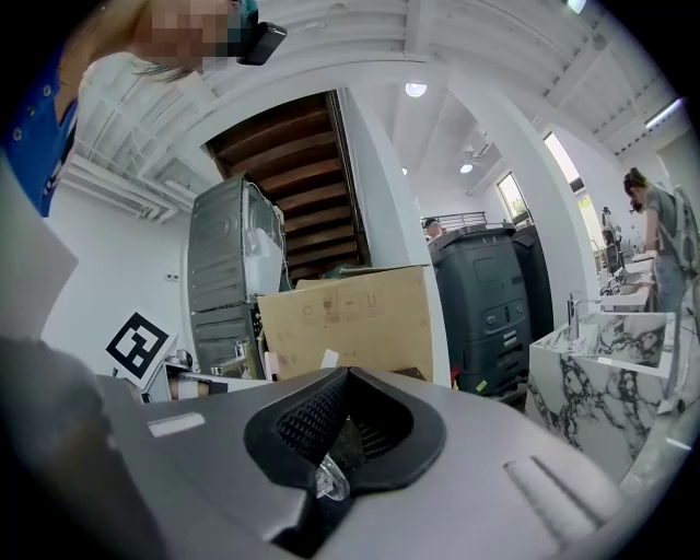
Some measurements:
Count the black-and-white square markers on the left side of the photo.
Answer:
One
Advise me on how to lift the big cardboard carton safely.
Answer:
Support it from underneath with both hands.
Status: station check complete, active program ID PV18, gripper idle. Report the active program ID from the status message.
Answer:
PV18
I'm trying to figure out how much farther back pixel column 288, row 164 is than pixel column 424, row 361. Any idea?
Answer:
approx. 39.1 inches
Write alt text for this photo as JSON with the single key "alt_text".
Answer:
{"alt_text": "Fisheye view from a gripper in a white room with a cardboard box, dark bins, a marble-patterned sink and a person standing at the right"}
